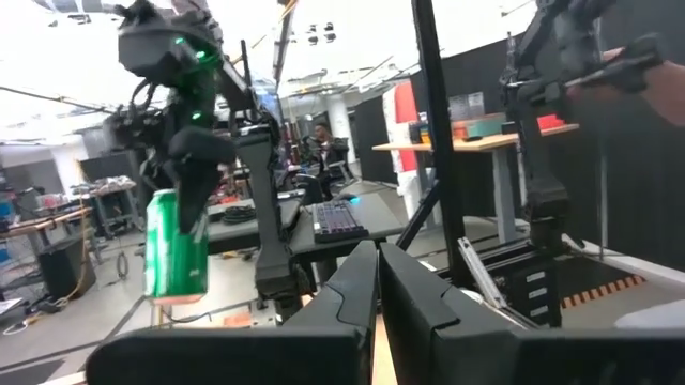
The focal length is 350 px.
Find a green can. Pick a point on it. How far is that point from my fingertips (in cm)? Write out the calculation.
Where the fingertips would meet: at (377, 256), depth ≈ 11.0 cm
Green can: at (177, 274), depth ≈ 37.8 cm
Ahead = object depth − fingertip depth = 37.8 − 11.0 = 26.8 cm
Right of the fingertips ≈ -19.5 cm
Down from the fingertips ≈ 6.7 cm
Straight-line distance = √(ahead² + right² + down²) = √(26.8² + (-19.5)² + 6.7²) = 33.8 cm
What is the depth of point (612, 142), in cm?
222.4
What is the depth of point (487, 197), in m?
3.215
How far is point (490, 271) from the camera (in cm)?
73.0
